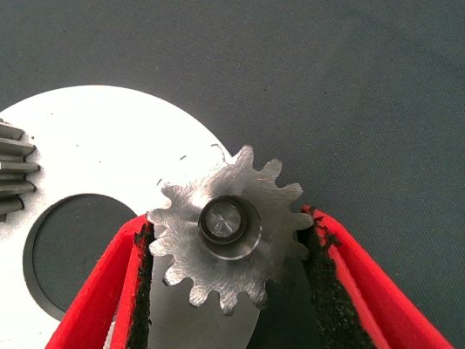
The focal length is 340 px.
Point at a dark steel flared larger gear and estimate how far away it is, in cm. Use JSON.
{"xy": [227, 229], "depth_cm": 8.3}
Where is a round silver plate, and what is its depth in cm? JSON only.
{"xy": [109, 141], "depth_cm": 13.3}
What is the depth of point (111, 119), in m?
0.134
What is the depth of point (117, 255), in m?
0.078
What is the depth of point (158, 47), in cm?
14.6
